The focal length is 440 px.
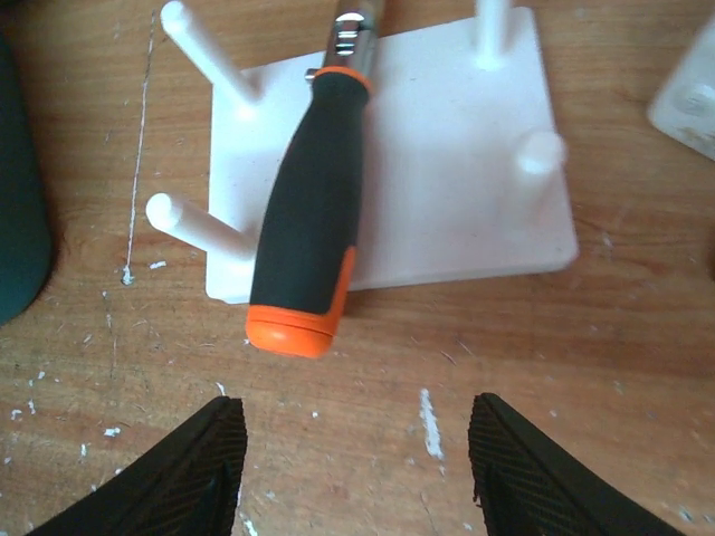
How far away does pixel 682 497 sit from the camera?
5.97 inches

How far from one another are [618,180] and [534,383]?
9.3 cm

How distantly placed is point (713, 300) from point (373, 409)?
13.8cm

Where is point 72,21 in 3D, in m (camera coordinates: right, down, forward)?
(-0.190, -0.165, 0.289)

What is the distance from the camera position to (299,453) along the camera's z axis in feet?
0.61

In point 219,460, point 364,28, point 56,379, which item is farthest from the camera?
point 56,379

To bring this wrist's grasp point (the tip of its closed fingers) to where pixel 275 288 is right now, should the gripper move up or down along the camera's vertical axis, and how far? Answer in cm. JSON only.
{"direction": "up", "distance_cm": 2.5}

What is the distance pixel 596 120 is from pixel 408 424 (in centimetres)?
15.5

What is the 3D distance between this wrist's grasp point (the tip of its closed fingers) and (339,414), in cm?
9.7

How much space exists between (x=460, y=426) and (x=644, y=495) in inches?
2.63

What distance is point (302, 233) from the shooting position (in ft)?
0.51

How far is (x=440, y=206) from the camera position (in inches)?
7.18

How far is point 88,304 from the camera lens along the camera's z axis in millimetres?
233

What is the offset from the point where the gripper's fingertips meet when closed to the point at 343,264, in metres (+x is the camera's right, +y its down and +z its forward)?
(-0.005, -0.034, 0.065)

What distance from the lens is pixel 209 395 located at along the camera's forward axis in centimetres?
20.4

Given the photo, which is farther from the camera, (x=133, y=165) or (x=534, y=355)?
(x=133, y=165)

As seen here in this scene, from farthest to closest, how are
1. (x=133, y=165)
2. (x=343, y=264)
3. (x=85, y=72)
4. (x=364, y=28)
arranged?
(x=85, y=72), (x=133, y=165), (x=364, y=28), (x=343, y=264)

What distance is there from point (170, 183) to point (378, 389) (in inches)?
6.21

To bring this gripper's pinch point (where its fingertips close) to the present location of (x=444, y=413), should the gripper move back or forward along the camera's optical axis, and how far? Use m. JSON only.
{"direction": "forward", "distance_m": 0.082}

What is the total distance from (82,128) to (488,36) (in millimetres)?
240

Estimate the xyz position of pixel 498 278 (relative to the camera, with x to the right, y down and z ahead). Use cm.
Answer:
(6.2, 0.5, 18.4)

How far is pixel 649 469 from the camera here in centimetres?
15.6

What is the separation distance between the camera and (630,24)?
0.20 metres

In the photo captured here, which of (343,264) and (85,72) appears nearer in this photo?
(343,264)

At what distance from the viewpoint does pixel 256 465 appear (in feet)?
0.63

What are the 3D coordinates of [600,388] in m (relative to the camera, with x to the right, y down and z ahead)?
(0.095, 0.047, 0.166)

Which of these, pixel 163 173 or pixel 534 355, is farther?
pixel 163 173
